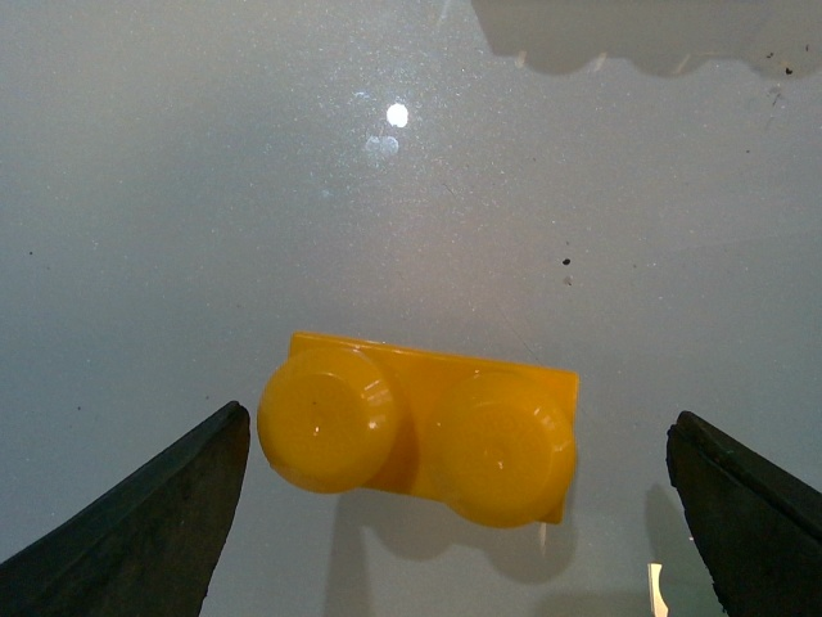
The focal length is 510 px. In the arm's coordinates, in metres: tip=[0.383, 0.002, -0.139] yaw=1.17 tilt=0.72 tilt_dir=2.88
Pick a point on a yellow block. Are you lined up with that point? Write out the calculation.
Yellow block: pixel (418, 431)
Spot straight below the gripper: (454, 423)
Error right in the image ≈ -0.007 m
Error up in the image ≈ -0.002 m
Image right, in the arm's axes = (cos(yaw), sin(yaw)) = (cos(1.17), sin(1.17)) = (0.390, 0.921)
Image up, in the arm's axes = (-sin(yaw), cos(yaw)) = (-0.921, 0.390)
Move = error right · image right + error up · image up = -0.007 · (0.390, 0.921) + (-0.002) · (-0.921, 0.390) = (-0.001, -0.007) m
Goal = tip + move = (0.383, 0.002) + (-0.001, -0.007) = (0.382, -0.005) m
Length of the move = √((-0.001)² + (-0.007)²) = 0.007 m
Lined up (within 0.02 m)? 0.007 < 0.02, so yes
